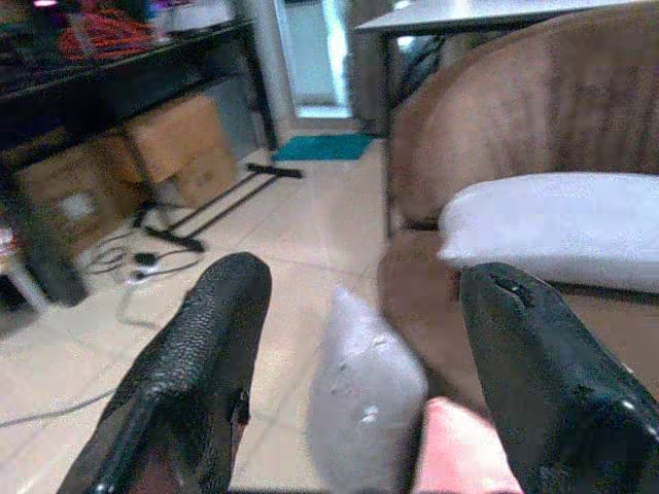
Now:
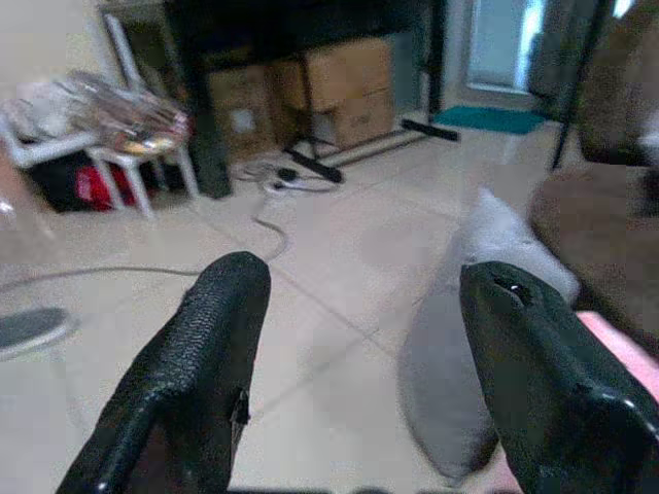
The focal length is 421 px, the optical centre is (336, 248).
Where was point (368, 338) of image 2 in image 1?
[274, 422]
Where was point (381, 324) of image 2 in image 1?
[281, 403]
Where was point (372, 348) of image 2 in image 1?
[279, 432]
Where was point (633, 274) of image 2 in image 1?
[462, 357]
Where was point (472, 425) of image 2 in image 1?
out of view
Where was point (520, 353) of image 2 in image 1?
on the gripper
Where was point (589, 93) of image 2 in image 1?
[398, 179]
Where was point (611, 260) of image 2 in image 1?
[445, 346]
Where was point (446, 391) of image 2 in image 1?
[353, 477]
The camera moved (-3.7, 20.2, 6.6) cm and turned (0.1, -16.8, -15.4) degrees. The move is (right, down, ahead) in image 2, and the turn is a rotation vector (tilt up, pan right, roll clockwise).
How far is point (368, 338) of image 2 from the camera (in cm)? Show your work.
In image 1: (274, 422)
Lens distortion: small
Without the rotation = (274, 422) rotated by (-0.1, 16.8, 15.4) degrees = (353, 414)
Shift in y = 414 - 338 = 76 px
Pixels from centre = 414 - 248 = 166 px
Depth = (focal length · move down - pixels from centre · move ahead) / shift = (421 · 20.2 - 166 · 6.6) / 76 = (8504.2 - 1095.6) / 76 = 7408.6 / 76 = 97.5 cm
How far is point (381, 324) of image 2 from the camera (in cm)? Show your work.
In image 1: (281, 403)
Lens distortion: small
Without the rotation = (281, 403) rotated by (-0.1, 16.8, 15.4) degrees = (365, 399)
Shift in y = 399 - 324 = 75 px
Pixels from centre = 399 - 248 = 151 px
Depth = (focal length · move down - pixels from centre · move ahead) / shift = (421 · 20.2 - 151 · 6.6) / 75 = (8504.2 - 996.6) / 75 = 7507.6 / 75 = 100.1 cm
